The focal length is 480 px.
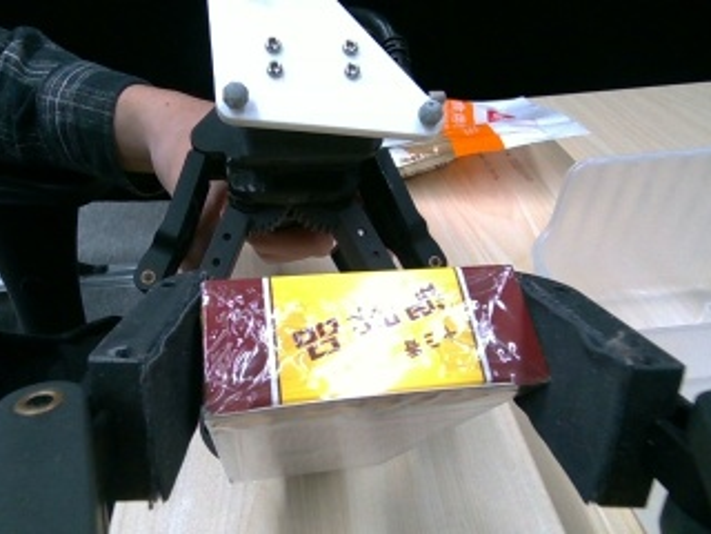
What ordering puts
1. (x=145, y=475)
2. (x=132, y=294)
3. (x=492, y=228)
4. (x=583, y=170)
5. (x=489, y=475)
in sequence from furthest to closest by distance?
(x=132, y=294), (x=492, y=228), (x=583, y=170), (x=489, y=475), (x=145, y=475)

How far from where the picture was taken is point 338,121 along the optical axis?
13.7cm

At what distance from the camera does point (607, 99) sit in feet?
1.768

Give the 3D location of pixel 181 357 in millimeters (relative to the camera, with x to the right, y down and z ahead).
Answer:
(-27, 14, 73)

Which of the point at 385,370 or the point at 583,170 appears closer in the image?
the point at 385,370

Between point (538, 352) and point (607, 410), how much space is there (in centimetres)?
1.7

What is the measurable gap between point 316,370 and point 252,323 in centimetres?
1.3

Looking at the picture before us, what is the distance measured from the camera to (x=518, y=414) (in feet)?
0.806

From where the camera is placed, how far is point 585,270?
0.295 metres

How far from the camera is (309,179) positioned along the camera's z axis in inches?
7.08

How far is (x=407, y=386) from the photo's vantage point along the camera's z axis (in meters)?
0.079

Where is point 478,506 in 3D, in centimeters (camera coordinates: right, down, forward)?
(5.2, 10.2, 21.1)

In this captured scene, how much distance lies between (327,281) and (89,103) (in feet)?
0.834

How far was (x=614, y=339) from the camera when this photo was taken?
74mm

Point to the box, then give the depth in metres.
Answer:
[356, 354], 0.080 metres

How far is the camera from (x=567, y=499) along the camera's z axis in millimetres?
215

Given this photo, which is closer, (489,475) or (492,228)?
(489,475)

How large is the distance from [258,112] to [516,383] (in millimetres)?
96
